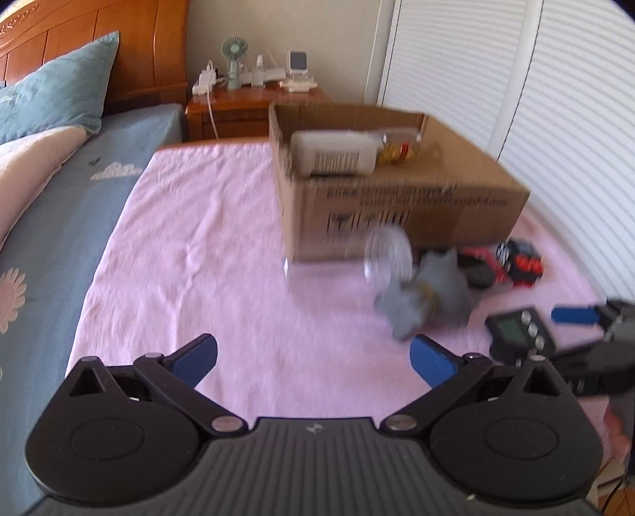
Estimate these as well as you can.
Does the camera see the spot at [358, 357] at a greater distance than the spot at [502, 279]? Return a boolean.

false

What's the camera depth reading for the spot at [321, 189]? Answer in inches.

7.8 inches

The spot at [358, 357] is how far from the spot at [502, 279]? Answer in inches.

6.7 inches

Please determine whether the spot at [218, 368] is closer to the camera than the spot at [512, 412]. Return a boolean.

false

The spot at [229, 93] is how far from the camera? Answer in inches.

34.0 inches

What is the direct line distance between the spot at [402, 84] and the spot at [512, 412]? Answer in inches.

50.3 inches

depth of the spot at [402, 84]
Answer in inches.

39.8 inches

